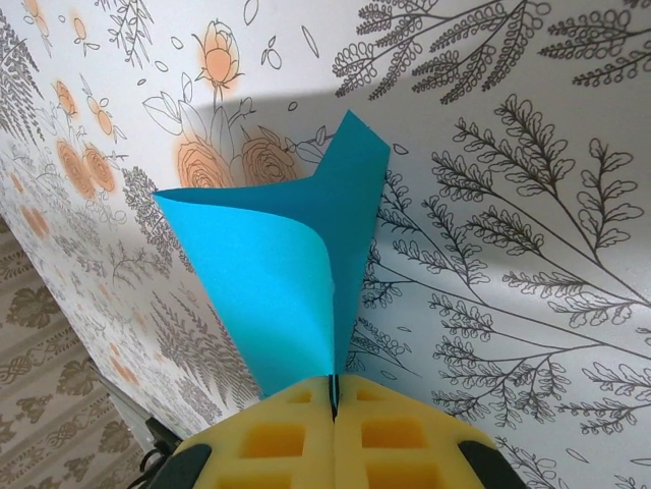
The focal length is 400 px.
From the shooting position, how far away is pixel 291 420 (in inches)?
2.78

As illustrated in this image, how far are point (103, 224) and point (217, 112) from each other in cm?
18.0

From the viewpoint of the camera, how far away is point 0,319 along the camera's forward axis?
569mm

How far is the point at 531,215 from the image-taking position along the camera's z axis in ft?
0.286

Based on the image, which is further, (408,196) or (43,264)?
(43,264)

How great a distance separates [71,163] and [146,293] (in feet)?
0.325

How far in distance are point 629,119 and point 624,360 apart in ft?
0.179

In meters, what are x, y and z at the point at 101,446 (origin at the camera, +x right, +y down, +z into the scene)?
(-0.401, 0.357, 0.693)

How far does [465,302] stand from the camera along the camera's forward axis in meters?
0.110

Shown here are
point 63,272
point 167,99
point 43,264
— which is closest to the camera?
point 167,99

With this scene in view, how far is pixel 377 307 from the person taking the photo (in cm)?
13.4

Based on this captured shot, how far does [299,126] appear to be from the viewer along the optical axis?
4.62 inches

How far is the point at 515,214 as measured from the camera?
0.089 metres

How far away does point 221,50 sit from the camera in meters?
0.123

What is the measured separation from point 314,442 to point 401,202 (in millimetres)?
65

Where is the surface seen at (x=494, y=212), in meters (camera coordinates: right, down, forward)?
(0.039, -0.007, 0.092)

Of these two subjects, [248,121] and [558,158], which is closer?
[558,158]
